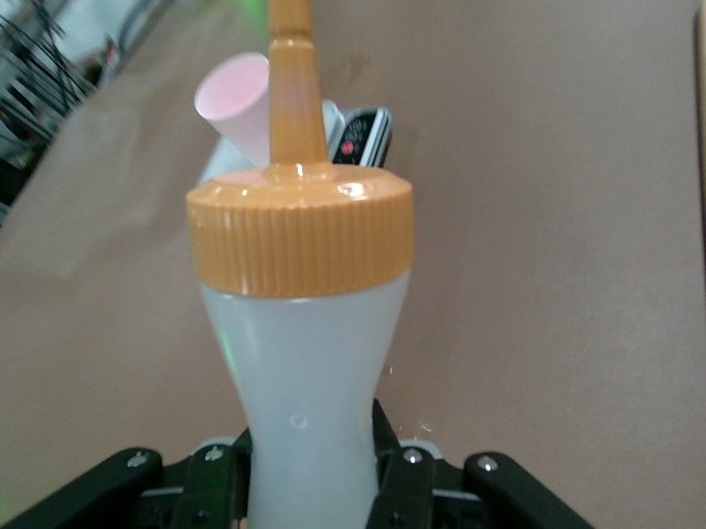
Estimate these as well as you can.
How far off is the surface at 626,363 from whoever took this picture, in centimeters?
The depth is 27.4 centimeters.

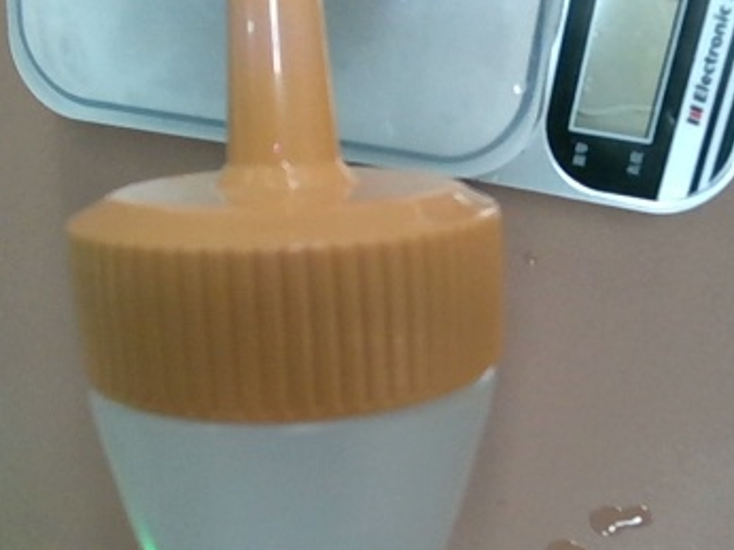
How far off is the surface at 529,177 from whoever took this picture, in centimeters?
The depth is 22.5 centimeters.

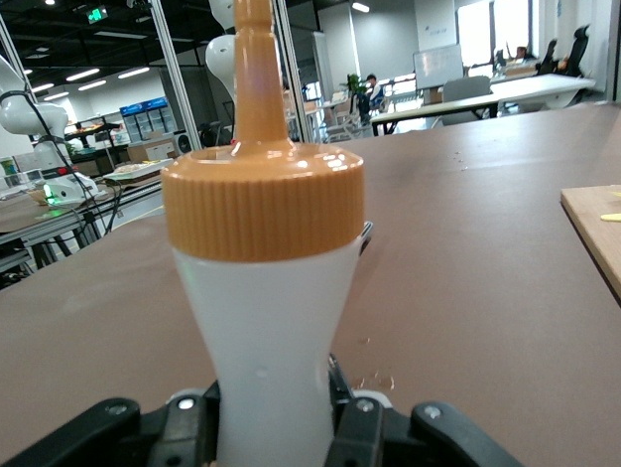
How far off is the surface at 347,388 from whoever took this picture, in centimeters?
The depth is 13.3 centimeters.

